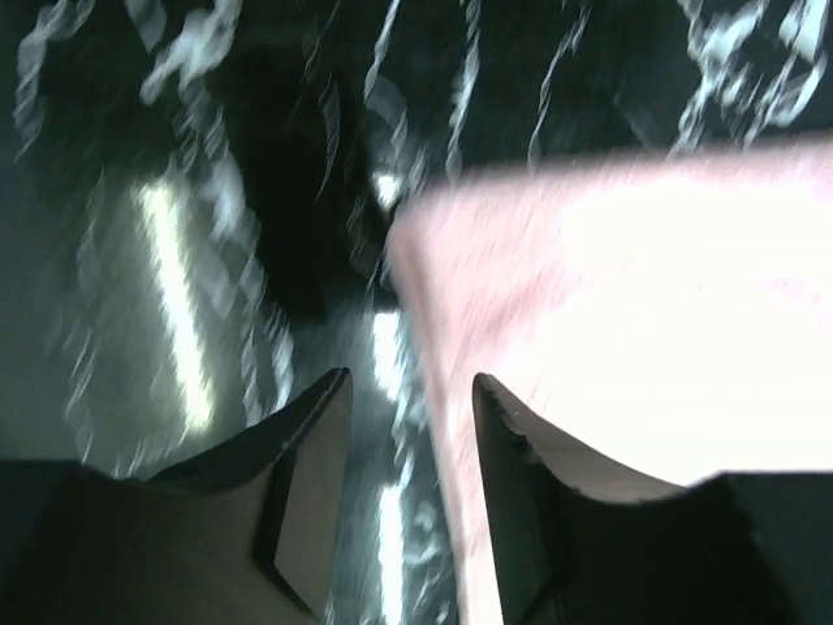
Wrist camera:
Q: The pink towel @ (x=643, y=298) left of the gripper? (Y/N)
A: N
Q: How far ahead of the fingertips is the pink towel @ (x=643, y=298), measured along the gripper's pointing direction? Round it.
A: 0.05 m
